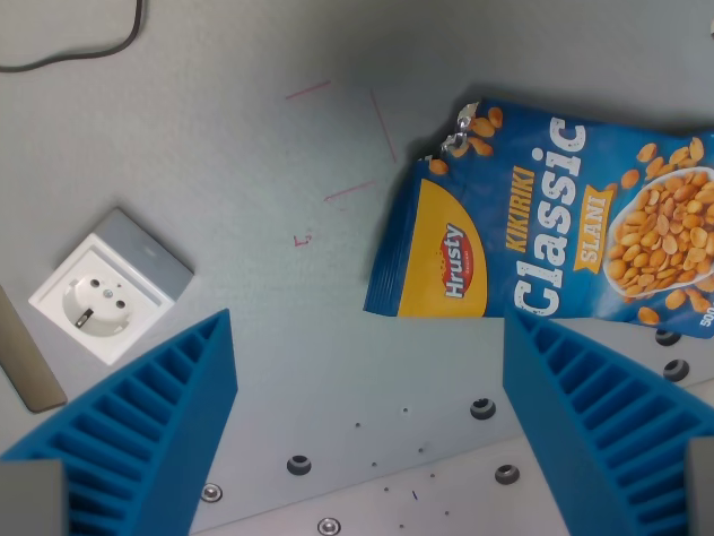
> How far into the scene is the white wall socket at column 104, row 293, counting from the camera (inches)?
16.4in from the camera.
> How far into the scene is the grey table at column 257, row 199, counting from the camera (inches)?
16.9in from the camera.
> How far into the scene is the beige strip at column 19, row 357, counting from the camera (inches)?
18.5in from the camera.
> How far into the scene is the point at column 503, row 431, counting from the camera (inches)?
19.6in from the camera.
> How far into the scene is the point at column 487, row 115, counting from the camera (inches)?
15.0in from the camera.
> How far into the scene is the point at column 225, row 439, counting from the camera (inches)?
19.6in from the camera.
